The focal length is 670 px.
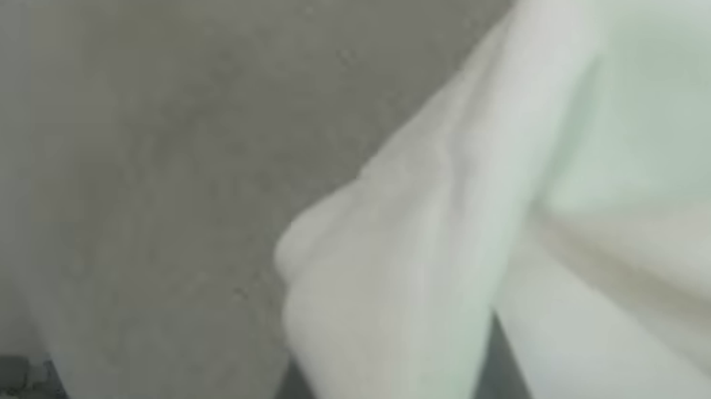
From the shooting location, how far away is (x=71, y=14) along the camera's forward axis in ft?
0.871

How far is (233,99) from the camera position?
0.774ft

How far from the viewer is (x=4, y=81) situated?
0.261 metres

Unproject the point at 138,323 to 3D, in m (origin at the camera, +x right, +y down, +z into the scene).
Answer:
(-0.067, 0.039, 0.213)

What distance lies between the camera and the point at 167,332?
210 mm

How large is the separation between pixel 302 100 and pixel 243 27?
0.041m

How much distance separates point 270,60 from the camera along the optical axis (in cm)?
23.9

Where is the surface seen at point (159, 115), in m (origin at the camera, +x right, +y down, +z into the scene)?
(-0.070, -0.030, 0.240)

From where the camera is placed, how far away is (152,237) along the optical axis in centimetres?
22.4

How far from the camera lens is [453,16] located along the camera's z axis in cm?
23.2

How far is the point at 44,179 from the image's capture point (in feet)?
0.794

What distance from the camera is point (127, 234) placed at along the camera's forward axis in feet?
0.741

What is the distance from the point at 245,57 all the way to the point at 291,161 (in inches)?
1.87

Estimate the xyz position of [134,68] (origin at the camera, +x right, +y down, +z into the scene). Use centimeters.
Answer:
(-8.2, -4.9, 25.0)
